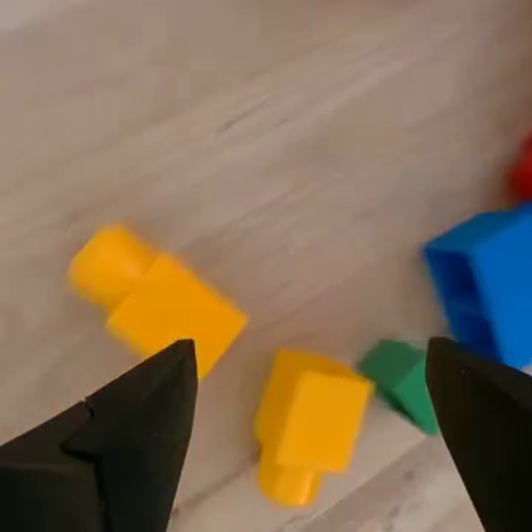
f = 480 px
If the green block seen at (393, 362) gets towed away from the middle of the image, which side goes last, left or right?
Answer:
left
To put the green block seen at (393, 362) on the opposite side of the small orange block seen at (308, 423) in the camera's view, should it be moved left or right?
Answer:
left
